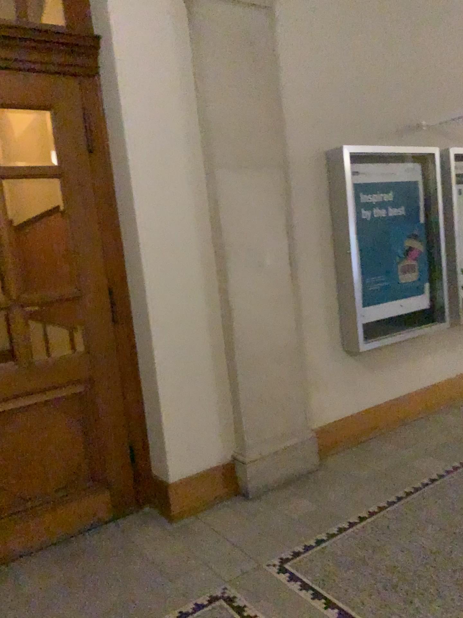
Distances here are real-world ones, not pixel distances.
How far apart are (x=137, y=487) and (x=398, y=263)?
102 inches

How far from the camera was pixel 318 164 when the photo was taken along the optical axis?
12.1 feet

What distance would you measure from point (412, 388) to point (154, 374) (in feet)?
7.92

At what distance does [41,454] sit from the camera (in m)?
2.91

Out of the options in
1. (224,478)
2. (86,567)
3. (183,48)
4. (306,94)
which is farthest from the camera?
(306,94)

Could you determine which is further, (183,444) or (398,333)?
(398,333)

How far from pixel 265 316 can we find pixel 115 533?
1.58 metres

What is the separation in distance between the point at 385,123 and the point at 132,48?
214 cm

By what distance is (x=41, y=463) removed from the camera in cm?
291

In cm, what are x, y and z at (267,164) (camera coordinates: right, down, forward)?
(24, -89, 330)

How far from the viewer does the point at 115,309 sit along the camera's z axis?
3.14m

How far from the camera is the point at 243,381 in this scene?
10.6 feet

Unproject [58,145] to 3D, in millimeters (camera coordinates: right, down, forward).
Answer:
(-980, -893, 2906)

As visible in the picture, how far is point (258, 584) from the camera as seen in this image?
2387 mm

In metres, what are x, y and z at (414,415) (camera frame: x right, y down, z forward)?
(1.54, 0.95, 4.28)

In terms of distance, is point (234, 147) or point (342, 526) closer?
point (342, 526)

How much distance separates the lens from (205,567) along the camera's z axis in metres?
2.56

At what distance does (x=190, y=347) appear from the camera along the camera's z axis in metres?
3.16

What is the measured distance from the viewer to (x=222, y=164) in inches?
122

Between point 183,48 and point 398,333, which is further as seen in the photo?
point 398,333

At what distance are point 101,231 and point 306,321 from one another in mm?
1556

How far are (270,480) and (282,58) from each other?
9.28 ft

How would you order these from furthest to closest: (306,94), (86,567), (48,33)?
(306,94), (48,33), (86,567)
